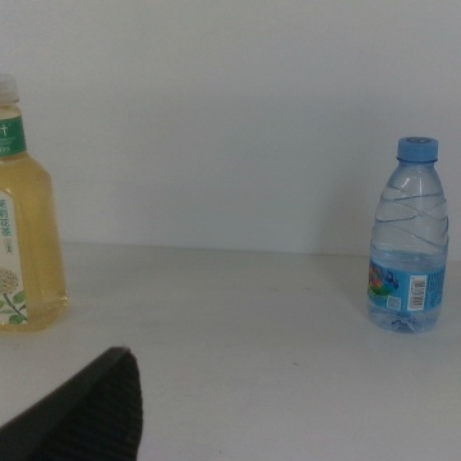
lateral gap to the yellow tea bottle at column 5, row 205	0.221m to the left
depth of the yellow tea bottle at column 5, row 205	0.443m
